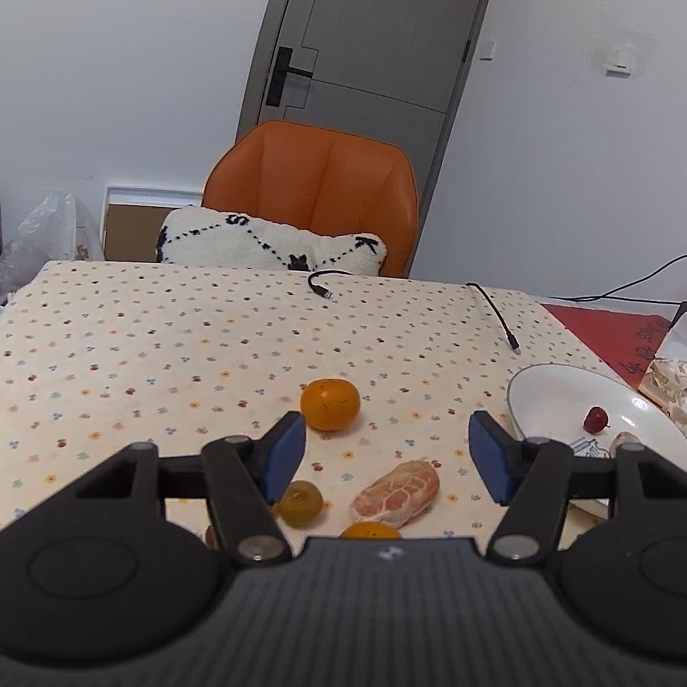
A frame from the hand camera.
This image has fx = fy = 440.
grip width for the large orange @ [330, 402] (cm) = 4.3
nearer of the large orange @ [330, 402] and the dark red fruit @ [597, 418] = large orange
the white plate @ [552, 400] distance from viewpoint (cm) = 39.9
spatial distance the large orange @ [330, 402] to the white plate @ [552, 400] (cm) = 22.5
